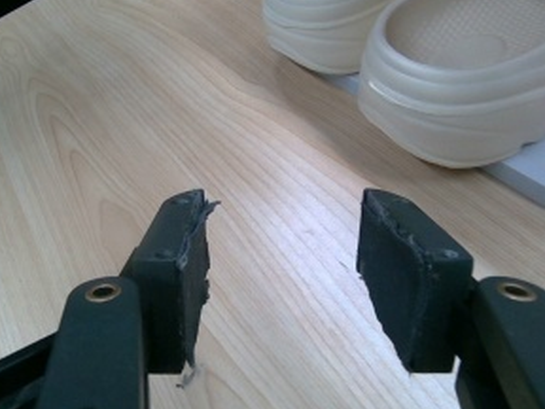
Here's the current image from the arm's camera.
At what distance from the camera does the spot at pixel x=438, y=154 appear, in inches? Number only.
7.6
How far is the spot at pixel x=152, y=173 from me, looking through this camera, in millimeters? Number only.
256
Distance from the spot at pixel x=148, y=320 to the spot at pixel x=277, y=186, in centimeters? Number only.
16.5
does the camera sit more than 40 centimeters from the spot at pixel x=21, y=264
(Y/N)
N
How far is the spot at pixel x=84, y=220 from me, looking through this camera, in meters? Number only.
0.245
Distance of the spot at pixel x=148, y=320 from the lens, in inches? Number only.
2.9
